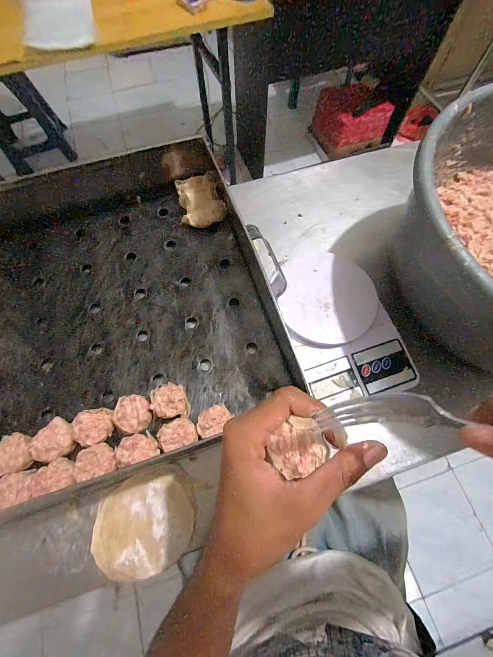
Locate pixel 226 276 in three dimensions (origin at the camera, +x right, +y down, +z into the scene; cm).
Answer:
(-3.0, -7.6, 40.1)

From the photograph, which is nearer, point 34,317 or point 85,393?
point 85,393

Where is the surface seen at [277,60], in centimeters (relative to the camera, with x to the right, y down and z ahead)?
(13.3, -116.4, 119.8)

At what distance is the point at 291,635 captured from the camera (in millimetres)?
343

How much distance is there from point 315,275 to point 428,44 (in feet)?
4.923

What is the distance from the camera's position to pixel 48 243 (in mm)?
414

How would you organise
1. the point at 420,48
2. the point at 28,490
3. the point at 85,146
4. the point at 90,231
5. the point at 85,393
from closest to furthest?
the point at 28,490 < the point at 85,393 < the point at 90,231 < the point at 420,48 < the point at 85,146

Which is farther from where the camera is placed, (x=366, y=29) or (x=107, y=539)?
(x=366, y=29)

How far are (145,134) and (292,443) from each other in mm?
2341

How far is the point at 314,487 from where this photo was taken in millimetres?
176

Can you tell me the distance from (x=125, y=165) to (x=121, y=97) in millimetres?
1866

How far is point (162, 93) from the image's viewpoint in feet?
5.826

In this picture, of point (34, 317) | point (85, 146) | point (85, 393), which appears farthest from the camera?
point (85, 146)

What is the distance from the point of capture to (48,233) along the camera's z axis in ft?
1.361

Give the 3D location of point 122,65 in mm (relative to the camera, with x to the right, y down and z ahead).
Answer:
(-732, -1551, 1624)

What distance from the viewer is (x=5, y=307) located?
380 mm

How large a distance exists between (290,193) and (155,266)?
0.260 metres

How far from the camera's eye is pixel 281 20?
3.588 ft

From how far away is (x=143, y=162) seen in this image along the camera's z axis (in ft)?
1.415

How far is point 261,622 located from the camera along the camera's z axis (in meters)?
0.356

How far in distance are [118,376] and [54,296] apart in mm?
160

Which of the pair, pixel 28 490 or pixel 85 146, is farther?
pixel 85 146

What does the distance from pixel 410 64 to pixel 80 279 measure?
167.9 centimetres
